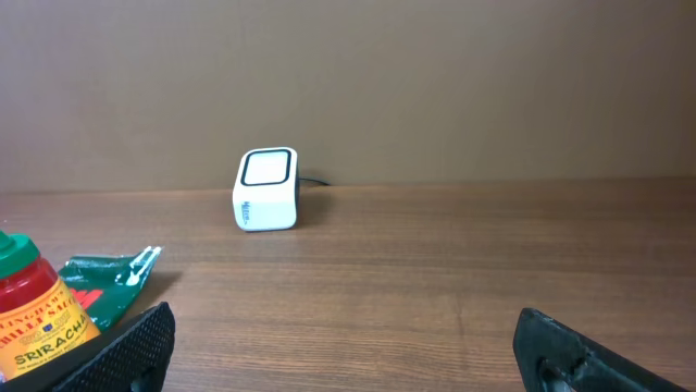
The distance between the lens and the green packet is 401 millimetres.
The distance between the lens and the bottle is 226 millimetres.
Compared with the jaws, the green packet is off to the left.
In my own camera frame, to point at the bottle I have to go down.
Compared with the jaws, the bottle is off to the left.
